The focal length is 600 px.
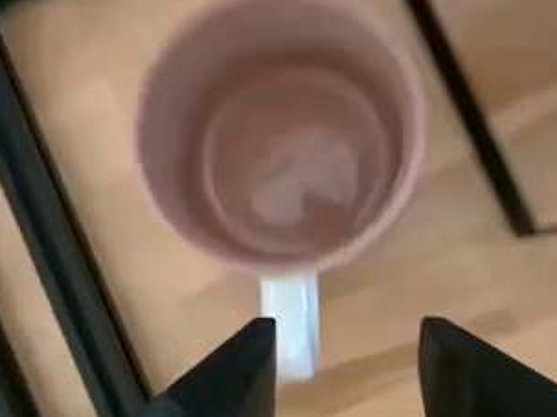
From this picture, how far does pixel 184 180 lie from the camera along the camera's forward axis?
0.227m

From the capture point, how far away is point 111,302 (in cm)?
28.2

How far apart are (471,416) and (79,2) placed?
282 millimetres

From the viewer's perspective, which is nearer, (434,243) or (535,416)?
(535,416)

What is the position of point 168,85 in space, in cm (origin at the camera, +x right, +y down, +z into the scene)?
(-3.8, -4.3, 20.9)

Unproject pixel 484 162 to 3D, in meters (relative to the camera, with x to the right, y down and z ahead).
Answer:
(0.094, -0.021, 0.272)

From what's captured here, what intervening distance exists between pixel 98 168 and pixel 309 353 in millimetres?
147

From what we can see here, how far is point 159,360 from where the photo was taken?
0.277 meters

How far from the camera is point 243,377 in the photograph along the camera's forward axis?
7.8cm

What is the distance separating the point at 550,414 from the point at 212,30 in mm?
172

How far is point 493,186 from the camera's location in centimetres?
27.1

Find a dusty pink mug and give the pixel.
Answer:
(284, 131)

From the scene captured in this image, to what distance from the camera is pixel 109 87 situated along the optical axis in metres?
0.293

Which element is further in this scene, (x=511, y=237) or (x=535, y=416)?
(x=511, y=237)

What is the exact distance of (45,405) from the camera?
0.276m

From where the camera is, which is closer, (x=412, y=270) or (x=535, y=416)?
(x=535, y=416)

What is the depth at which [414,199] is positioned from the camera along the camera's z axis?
272mm

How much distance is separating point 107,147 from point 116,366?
0.340ft
